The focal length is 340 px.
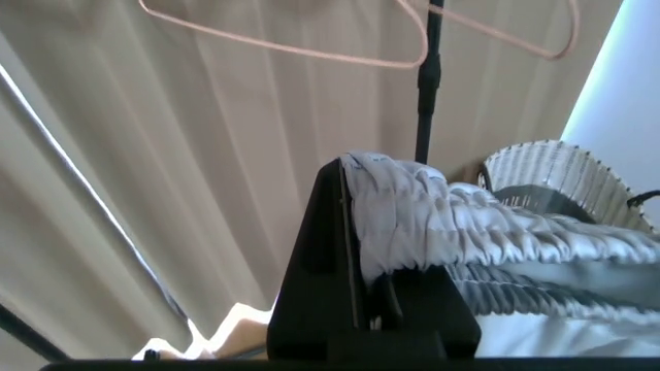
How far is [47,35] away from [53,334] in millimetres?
685

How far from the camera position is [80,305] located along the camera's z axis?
804mm

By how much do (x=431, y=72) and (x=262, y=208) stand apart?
525 mm

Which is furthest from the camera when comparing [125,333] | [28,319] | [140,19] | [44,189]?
[125,333]

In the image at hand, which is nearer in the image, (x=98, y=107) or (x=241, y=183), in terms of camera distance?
(x=98, y=107)

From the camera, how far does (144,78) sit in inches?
22.07

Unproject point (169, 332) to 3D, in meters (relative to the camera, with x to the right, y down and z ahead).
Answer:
(-0.440, 0.423, 0.943)

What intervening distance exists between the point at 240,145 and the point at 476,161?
738 millimetres

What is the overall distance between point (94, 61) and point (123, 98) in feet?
0.226

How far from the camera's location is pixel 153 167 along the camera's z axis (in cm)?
67.6

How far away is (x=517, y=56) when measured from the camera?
86.7 centimetres

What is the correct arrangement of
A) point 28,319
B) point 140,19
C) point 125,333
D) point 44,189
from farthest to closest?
point 125,333 → point 28,319 → point 44,189 → point 140,19

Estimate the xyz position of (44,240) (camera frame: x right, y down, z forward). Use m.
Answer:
(-0.580, 0.121, 0.692)

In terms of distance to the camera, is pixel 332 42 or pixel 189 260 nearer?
pixel 332 42

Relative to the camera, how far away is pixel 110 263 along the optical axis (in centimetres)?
74.9

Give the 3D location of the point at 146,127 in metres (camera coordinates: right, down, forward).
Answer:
(-0.330, -0.102, 0.622)

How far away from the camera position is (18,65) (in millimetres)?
468

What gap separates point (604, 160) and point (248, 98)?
1124mm

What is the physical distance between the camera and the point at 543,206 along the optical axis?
3.252ft

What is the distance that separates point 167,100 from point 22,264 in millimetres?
466

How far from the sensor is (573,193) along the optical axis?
0.911 metres

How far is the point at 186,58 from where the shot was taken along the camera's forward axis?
1.898ft

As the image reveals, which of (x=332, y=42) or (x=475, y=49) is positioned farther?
(x=475, y=49)
